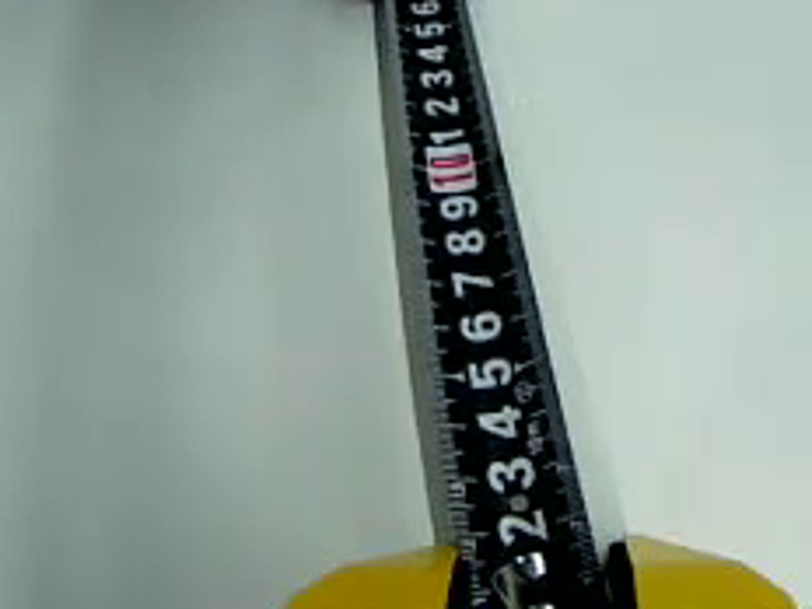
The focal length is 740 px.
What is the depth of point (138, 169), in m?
0.18
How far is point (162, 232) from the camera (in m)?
0.17
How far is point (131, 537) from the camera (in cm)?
12.8
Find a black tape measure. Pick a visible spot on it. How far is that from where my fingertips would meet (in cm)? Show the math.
Where the fingertips would meet: pixel (536, 540), depth ≈ 12.5 cm
Black tape measure: pixel (495, 428), depth ≈ 12.8 cm
Ahead = object depth − fingertip depth = 12.8 − 12.5 = 0.3 cm
Right of the fingertips ≈ -0.7 cm
Down from the fingertips ≈ -2.1 cm
Straight-line distance = √(ahead² + right² + down²) = √(0.3² + (-0.7)² + (-2.1)²) = 2.2 cm
